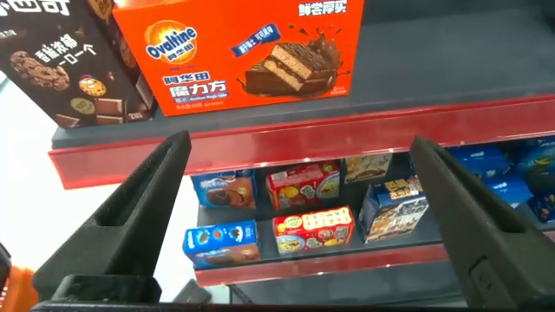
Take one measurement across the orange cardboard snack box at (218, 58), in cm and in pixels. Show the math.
True span ≈ 17.5 cm
Endpoints: (135, 58), (354, 58)
Apparent span = 354 − 135 = 219 px
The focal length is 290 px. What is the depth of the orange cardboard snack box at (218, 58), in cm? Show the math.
Distance = focal length × true span / apparent span = 290 × 17.5 / 219 = 23.2 cm
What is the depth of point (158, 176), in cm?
9.6
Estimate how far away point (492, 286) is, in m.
0.077
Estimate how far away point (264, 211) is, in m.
0.646
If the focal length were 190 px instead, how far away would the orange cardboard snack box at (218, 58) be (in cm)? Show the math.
Distance = focal length × true span / apparent span = 190 × 17.5 / 219 = 15.2 cm
